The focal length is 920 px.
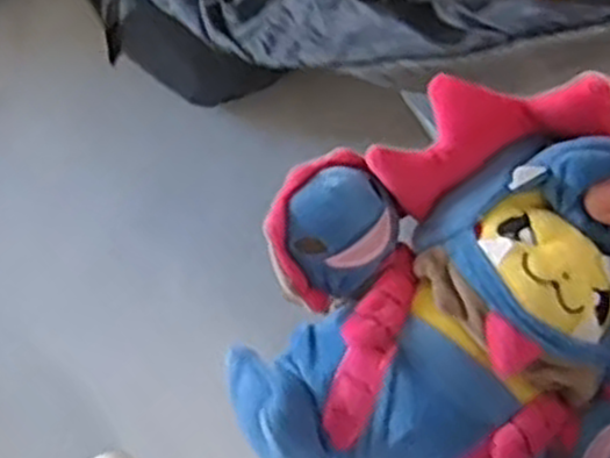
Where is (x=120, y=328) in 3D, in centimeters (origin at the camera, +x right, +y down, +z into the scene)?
(-29.9, 15.9, 149.1)

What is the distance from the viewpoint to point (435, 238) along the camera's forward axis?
1.164ft

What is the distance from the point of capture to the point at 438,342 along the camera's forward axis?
1.106ft

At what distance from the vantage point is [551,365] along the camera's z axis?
0.336 metres

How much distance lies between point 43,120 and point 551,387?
131.8cm

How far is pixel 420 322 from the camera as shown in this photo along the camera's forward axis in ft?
1.118

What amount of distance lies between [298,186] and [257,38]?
0.942 ft

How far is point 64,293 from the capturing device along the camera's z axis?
1.478 metres

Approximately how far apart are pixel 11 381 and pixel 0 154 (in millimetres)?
371

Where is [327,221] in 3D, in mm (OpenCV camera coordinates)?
(8, -3, 347)

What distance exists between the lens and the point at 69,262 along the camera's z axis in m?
1.492

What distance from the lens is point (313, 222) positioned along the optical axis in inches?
13.66

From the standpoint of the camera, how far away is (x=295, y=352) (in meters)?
0.358

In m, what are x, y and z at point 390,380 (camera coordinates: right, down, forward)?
(0.031, 0.055, 0.336)

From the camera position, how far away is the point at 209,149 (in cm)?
154.2
